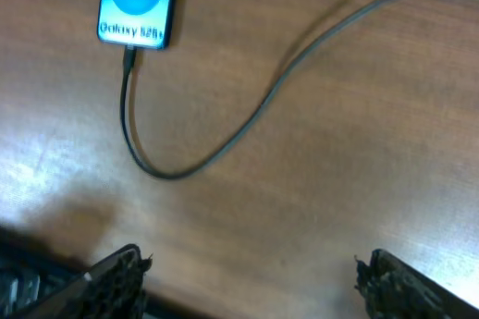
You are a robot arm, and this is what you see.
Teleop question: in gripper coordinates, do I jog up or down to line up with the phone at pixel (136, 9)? Up
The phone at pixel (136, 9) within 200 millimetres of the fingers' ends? Nope
